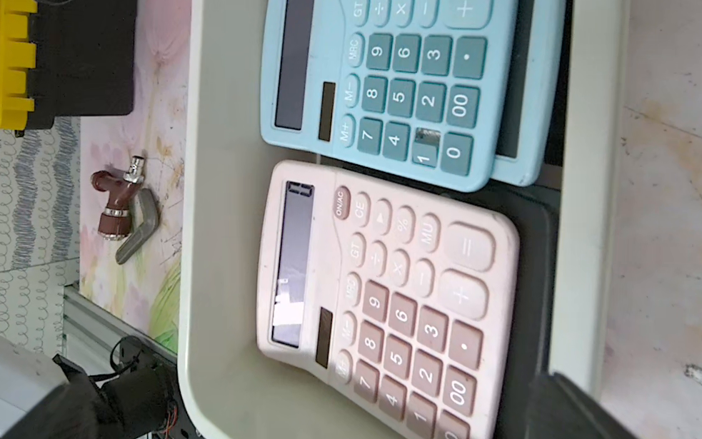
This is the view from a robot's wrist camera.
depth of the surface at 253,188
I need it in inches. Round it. 12
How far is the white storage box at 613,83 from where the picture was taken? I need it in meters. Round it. 0.14
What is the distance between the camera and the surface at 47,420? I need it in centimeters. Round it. 8
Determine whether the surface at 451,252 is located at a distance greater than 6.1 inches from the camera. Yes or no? yes
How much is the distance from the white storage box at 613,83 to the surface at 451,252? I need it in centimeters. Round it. 11
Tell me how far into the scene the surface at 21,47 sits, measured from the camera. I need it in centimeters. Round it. 45
